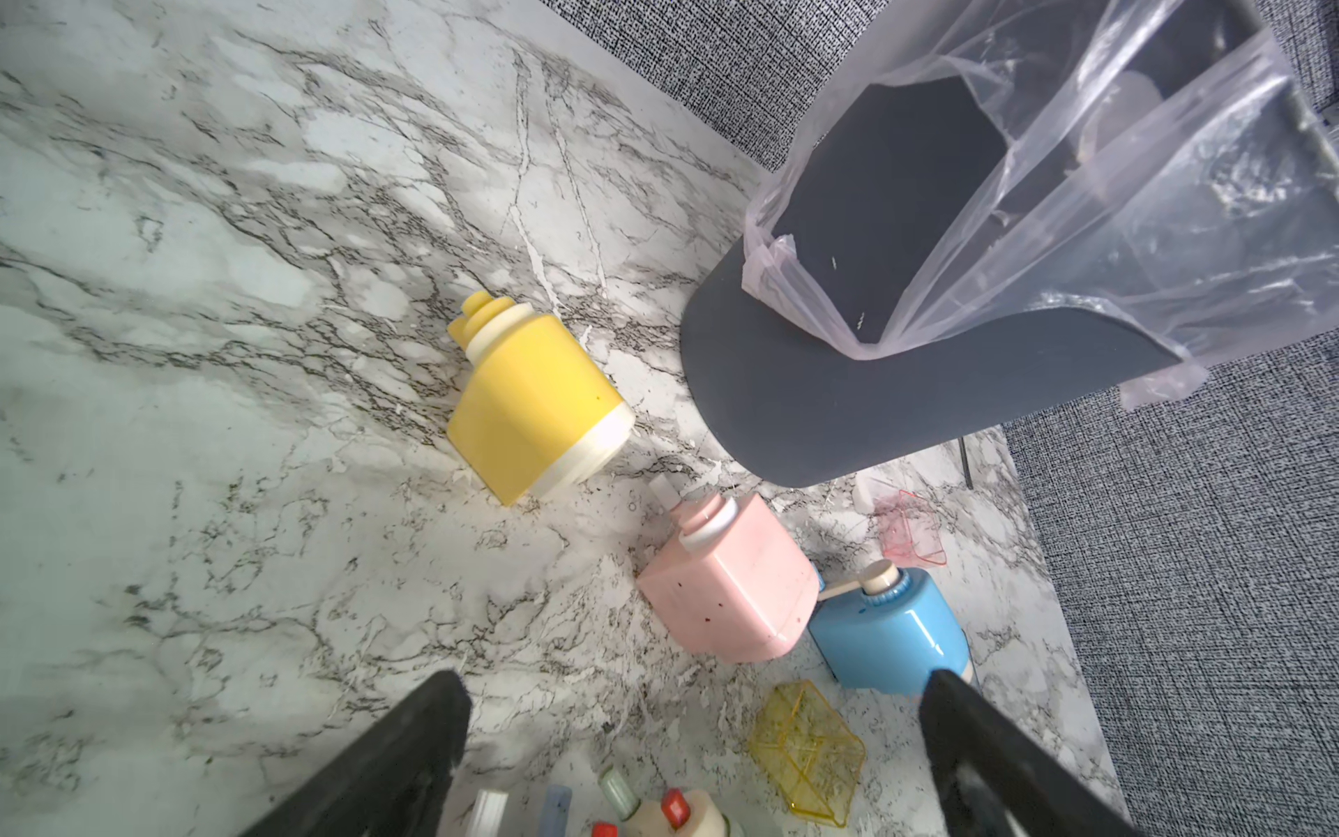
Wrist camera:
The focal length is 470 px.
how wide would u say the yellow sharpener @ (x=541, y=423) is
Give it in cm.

approximately 8.6 centimeters

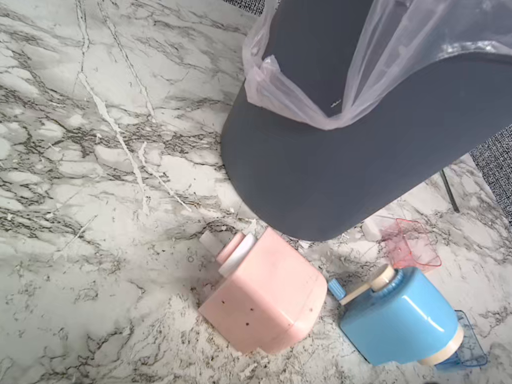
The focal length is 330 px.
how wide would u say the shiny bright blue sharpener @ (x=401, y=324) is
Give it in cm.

approximately 9.0 centimeters

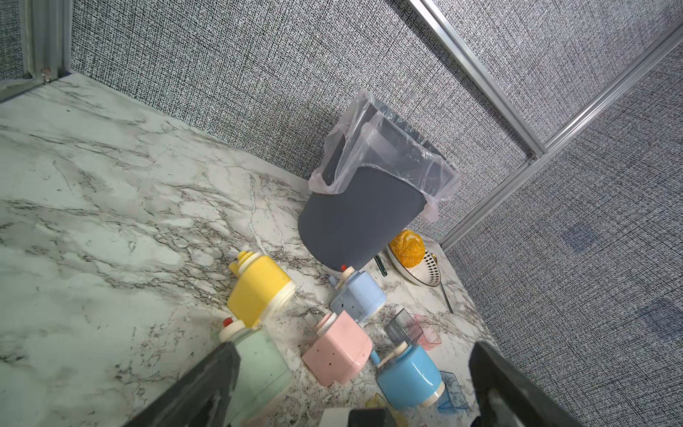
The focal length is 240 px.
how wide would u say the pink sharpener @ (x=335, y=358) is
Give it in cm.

approximately 8.4 centimeters

